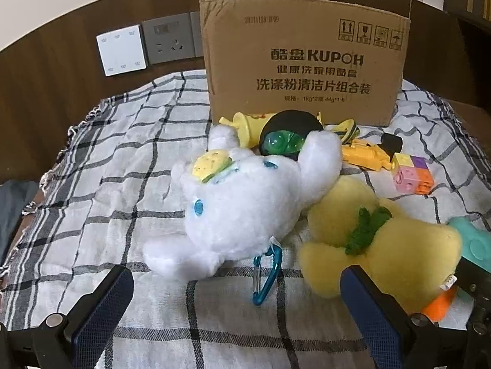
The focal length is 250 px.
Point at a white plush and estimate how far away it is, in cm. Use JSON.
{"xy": [244, 196], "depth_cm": 14.1}
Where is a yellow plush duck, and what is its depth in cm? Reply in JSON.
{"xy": [395, 241], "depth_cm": 11.9}
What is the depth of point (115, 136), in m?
0.312
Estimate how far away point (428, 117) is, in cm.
30.1
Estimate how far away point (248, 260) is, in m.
0.178
